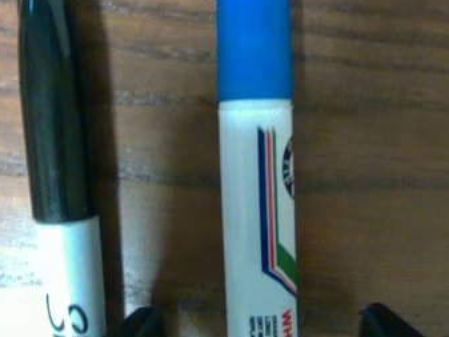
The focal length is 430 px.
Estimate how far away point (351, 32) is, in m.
0.10
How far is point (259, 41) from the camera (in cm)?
8.2
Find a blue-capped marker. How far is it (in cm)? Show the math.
Pixel: (255, 141)
Edges: (221, 182), (293, 179)
Apparent size = √((293 − 221)² + (182 − 179)²) = 72 px
True size ≈ 1.4 cm
Distance = focal length × true size / apparent size = 430 × 1.4 / 72 = 8.4 cm
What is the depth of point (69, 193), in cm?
8.5
